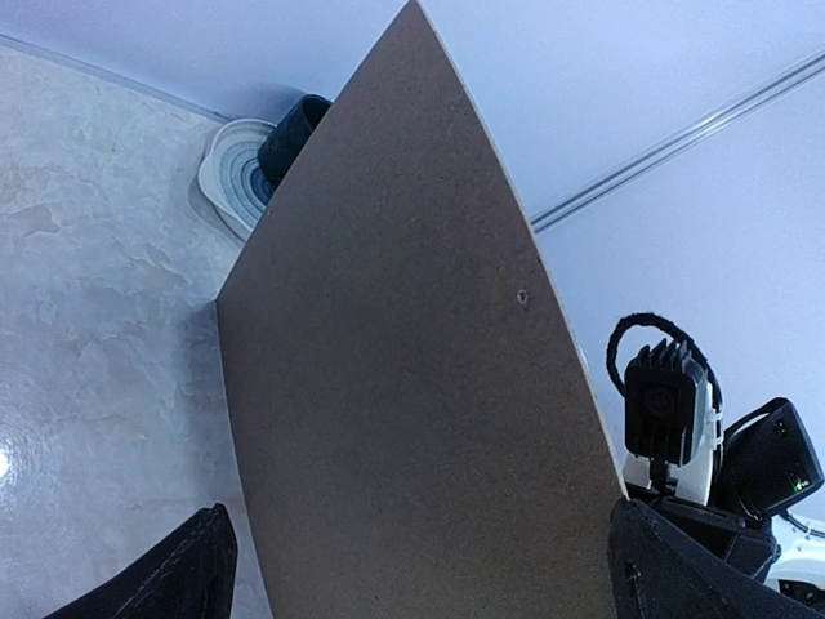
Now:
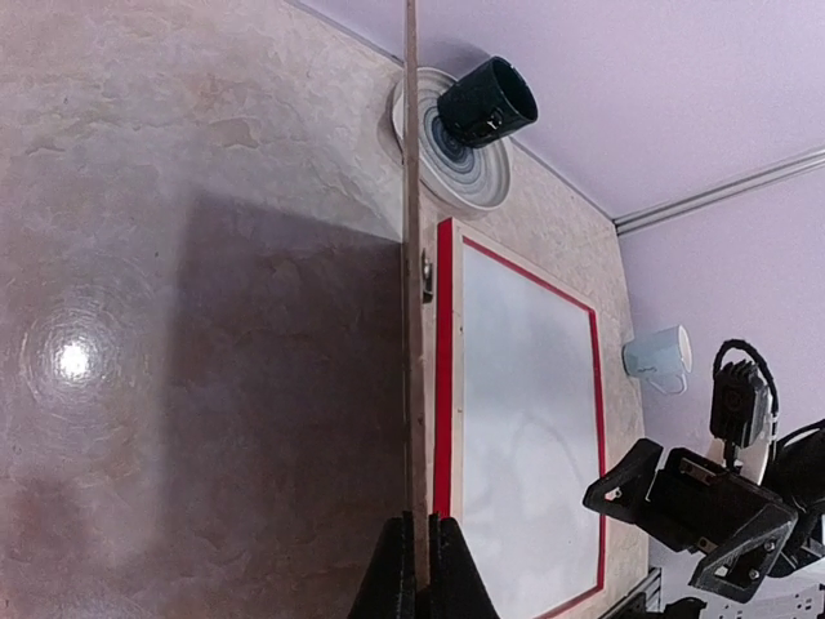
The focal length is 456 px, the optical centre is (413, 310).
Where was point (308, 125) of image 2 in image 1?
[112, 200]
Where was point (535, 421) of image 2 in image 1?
hidden
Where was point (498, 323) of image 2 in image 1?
hidden
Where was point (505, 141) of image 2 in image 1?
hidden
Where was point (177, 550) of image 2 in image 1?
out of view
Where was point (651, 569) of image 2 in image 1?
hidden
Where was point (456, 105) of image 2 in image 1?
[274, 152]
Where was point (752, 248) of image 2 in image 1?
[636, 240]
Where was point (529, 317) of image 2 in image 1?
hidden
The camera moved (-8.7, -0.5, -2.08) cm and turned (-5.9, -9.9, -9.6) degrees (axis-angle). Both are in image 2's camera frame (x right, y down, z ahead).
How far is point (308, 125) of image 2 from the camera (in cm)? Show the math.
Same point in image 1: (112, 200)
Lens distortion: too large to triangulate
Depth by eye ~ 37.1 cm
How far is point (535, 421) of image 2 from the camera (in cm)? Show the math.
Same point in image 1: hidden, so can't triangulate
Depth by eye ~ 49.7 cm
